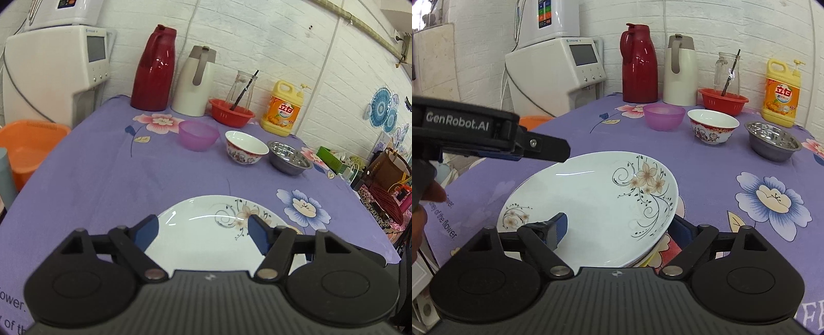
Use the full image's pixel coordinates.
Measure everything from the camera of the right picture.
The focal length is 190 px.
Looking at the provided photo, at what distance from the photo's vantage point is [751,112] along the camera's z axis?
0.586 metres

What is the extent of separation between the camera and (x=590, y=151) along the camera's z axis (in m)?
0.339

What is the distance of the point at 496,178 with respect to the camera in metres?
0.278

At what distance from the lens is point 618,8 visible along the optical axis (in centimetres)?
62.5

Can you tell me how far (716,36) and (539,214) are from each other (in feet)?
2.636

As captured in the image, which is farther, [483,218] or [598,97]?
[598,97]

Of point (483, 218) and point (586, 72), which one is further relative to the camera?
point (586, 72)

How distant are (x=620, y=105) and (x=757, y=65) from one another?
0.571 metres

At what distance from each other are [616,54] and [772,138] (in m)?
0.711

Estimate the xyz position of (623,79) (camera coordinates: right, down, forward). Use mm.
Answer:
(18, -328, 654)

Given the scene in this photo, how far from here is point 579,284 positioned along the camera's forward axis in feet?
0.164

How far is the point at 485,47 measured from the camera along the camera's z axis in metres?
0.653

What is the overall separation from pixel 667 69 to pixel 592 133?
38.1 centimetres

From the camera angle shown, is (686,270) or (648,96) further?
(648,96)

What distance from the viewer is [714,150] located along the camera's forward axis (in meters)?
0.336

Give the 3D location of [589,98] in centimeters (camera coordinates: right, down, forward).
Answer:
(-13.6, -32.9, 85.1)

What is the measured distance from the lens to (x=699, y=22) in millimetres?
534
